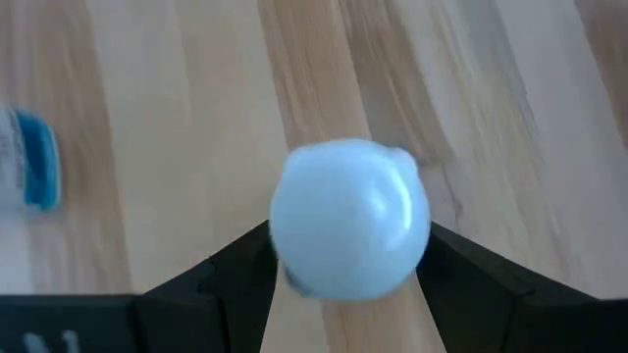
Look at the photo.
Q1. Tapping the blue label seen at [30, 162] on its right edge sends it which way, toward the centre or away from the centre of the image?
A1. away from the centre

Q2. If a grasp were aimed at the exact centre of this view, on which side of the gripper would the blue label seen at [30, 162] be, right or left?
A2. left

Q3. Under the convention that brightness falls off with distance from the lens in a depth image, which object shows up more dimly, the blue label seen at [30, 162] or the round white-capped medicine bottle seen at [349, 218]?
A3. the blue label

